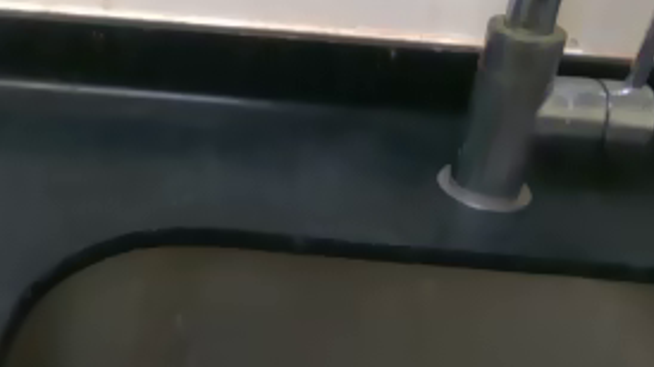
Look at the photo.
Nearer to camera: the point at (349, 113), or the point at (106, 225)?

The point at (106, 225), I think.

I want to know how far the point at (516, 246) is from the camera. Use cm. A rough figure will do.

Somewhere near 41 cm.

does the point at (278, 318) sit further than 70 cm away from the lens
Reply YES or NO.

NO

